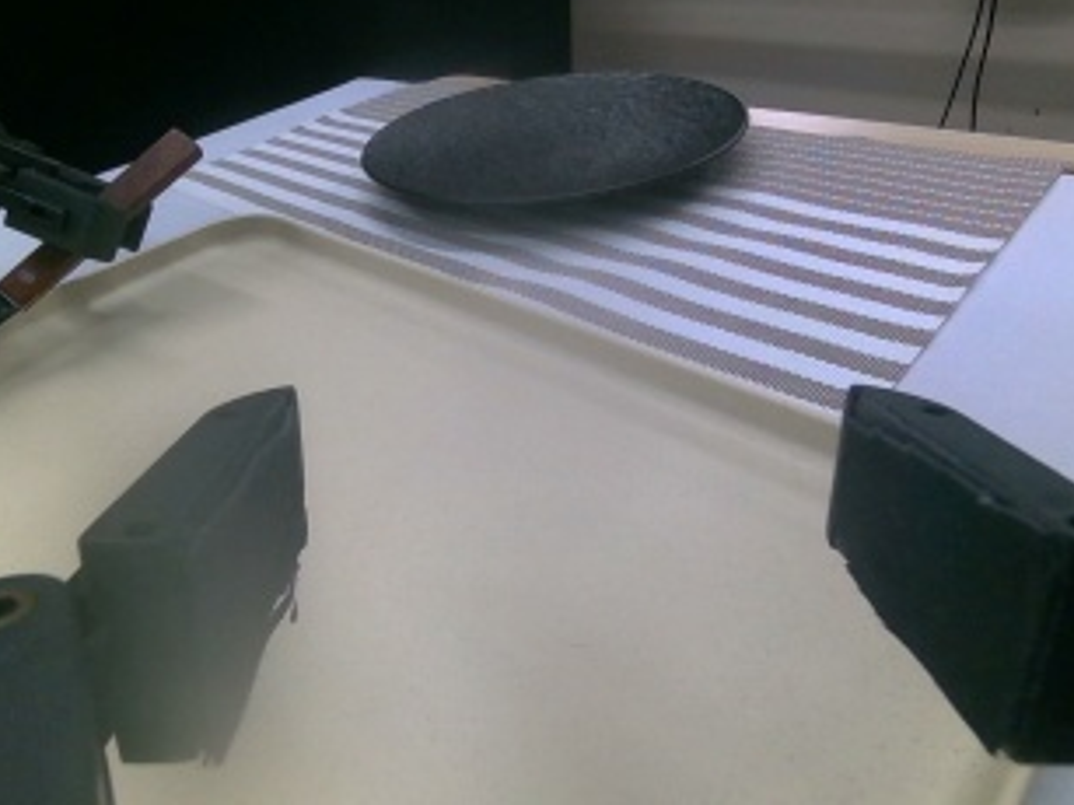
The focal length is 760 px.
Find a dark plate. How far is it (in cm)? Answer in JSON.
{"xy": [554, 138], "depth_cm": 44.4}
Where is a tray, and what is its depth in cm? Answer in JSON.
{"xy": [589, 635], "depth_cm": 17.5}
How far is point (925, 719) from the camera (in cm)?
14.8
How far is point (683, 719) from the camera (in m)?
0.155
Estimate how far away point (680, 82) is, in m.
0.452
